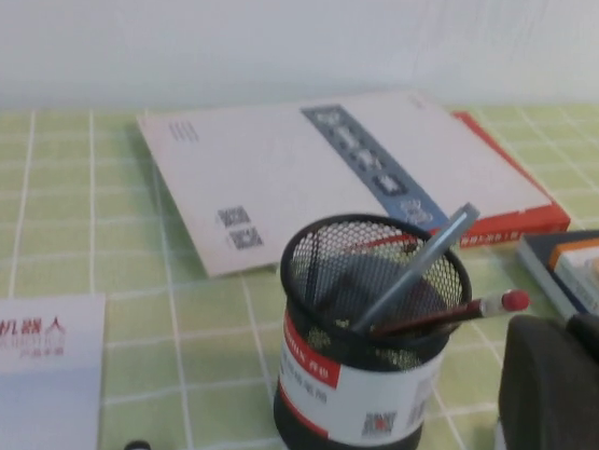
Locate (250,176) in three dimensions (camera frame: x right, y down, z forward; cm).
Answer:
(-3.9, -3.9, 52.0)

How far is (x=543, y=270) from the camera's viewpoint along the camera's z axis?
1.508 ft

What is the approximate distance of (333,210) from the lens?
490 mm

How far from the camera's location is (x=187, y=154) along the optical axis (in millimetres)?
539

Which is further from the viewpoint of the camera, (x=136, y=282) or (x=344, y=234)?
(x=136, y=282)

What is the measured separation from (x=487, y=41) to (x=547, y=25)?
63mm

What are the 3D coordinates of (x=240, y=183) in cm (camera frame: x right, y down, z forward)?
(-4.6, -3.2, 51.0)

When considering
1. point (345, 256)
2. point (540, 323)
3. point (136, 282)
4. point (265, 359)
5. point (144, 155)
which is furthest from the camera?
point (144, 155)

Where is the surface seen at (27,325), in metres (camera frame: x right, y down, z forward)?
(-0.164, 0.060, 0.398)

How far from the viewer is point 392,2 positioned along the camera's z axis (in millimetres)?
616

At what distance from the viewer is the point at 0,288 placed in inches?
16.58

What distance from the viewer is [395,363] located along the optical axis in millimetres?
291

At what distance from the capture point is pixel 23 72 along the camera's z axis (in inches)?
23.20

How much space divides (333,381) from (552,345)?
0.681 feet

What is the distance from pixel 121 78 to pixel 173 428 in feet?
1.21

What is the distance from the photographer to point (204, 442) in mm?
344

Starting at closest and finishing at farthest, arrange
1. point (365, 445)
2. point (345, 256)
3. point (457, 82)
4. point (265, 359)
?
point (365, 445) → point (345, 256) → point (265, 359) → point (457, 82)

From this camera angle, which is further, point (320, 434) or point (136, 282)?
point (136, 282)

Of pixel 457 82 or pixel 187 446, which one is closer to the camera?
pixel 187 446

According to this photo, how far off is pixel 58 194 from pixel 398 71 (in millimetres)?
351

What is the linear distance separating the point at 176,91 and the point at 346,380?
0.41 m

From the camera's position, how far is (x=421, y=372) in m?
0.30

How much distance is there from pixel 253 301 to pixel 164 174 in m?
0.14
